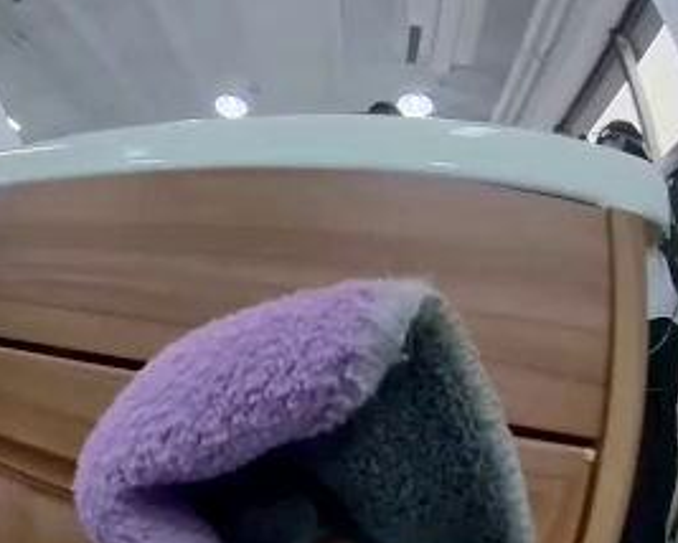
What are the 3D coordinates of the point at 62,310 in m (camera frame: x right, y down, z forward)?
(-0.098, 0.010, 0.114)

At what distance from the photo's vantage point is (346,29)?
449.8 cm

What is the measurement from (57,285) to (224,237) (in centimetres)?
6.8

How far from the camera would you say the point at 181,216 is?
12.5cm

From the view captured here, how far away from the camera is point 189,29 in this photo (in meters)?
4.480

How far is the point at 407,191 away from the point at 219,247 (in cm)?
6.1

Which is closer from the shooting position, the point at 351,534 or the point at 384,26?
the point at 351,534

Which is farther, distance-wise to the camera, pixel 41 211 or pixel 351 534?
pixel 41 211

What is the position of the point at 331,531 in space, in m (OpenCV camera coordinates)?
(0.001, 0.066, 0.084)

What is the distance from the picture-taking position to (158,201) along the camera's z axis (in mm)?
128

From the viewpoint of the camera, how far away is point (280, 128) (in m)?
0.139

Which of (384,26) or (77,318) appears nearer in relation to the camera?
(77,318)

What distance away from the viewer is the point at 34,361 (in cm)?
10.8

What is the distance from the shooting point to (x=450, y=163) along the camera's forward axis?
0.426 feet

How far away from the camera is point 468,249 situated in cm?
11.8

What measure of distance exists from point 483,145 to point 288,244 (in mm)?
74

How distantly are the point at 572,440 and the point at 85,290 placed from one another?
0.534 feet

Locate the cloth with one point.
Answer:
[260,452]
